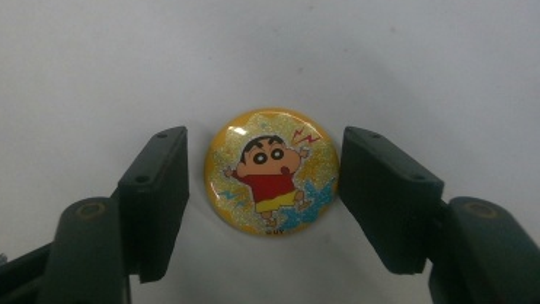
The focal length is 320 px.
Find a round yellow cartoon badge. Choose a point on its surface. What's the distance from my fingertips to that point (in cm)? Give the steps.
Where the fingertips would meet: pixel (256, 147), depth ~ 11.2 cm
Round yellow cartoon badge: pixel (271, 169), depth ~ 10.0 cm
Forward = object depth - fingertip depth = 10.0 - 11.2 = -1.2 cm
Right of the fingertips ~ 0.4 cm
Down from the fingertips ~ 0.6 cm
Straight-line distance = sqrt(forward**2 + right**2 + down**2) = sqrt((-1.2)**2 + 0.4**2 + 0.6**2) = 1.4 cm
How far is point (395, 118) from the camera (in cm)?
11.1
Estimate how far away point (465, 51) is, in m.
0.112
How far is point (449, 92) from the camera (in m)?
0.112
